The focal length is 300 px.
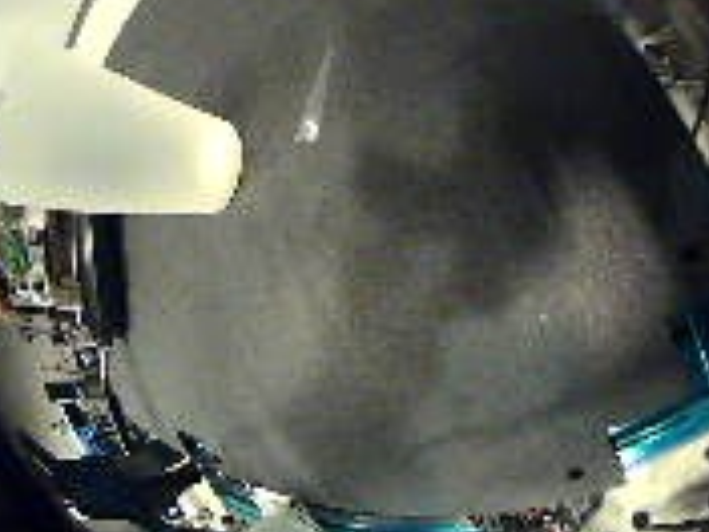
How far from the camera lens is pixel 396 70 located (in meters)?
0.15

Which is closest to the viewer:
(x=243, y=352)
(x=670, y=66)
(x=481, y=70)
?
(x=481, y=70)

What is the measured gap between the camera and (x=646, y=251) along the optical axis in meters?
0.09

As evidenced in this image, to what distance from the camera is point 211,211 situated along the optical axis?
0.24 metres

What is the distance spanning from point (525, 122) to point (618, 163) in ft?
0.16

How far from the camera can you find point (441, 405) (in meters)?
0.16

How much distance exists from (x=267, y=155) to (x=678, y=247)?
24.5 cm

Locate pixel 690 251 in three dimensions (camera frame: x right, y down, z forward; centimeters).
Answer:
(13.8, 0.9, 8.1)

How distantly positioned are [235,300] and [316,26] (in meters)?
0.21

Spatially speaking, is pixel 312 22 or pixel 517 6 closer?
pixel 517 6

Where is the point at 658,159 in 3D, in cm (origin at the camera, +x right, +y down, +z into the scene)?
(12.7, -3.6, 8.1)

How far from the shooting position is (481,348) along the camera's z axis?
14.4 centimetres

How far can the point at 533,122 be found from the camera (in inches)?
4.32

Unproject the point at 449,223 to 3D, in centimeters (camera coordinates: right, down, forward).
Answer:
(4.4, -1.9, 14.2)

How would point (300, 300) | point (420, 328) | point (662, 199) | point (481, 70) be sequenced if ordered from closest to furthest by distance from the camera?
point (662, 199)
point (481, 70)
point (420, 328)
point (300, 300)

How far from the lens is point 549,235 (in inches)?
4.57

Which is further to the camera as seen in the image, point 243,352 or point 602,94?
point 243,352

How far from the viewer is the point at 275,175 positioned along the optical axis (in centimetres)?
20.5

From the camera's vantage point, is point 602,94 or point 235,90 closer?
point 602,94

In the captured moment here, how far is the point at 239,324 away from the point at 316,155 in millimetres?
142

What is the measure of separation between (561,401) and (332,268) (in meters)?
0.14

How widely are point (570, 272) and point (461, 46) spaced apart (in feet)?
0.42

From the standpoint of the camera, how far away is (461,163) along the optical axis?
0.438 ft
